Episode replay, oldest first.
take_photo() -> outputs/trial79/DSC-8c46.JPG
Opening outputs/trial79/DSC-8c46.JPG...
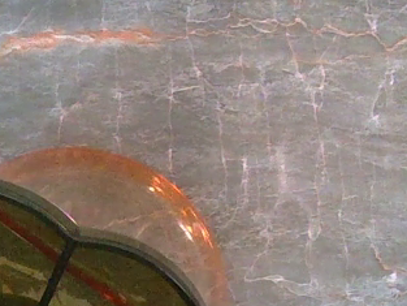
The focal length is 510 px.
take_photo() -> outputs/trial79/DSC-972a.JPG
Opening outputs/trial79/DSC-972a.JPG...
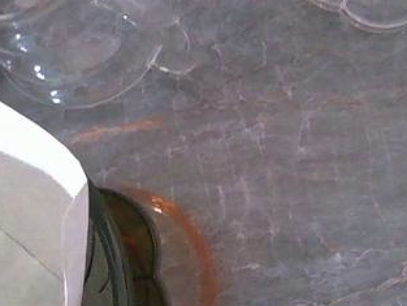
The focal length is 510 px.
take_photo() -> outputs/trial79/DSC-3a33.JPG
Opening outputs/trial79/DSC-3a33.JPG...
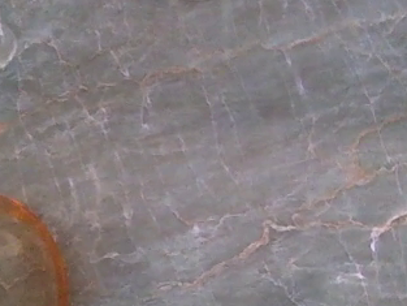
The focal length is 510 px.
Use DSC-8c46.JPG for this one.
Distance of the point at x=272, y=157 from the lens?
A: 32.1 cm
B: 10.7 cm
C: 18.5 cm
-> C
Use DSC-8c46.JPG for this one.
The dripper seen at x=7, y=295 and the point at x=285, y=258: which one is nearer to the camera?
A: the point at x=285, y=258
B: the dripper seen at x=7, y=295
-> B
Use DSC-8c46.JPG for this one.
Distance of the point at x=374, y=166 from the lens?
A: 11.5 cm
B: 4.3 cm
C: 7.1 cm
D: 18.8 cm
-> D
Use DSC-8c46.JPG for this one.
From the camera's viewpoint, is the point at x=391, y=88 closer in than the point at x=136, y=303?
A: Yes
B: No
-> B
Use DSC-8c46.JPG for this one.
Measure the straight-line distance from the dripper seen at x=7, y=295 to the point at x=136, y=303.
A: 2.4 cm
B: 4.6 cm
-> A
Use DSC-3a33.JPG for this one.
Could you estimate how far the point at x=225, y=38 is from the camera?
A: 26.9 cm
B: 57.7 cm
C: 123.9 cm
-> A
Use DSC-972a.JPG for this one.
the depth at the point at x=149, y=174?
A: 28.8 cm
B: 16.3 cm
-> A
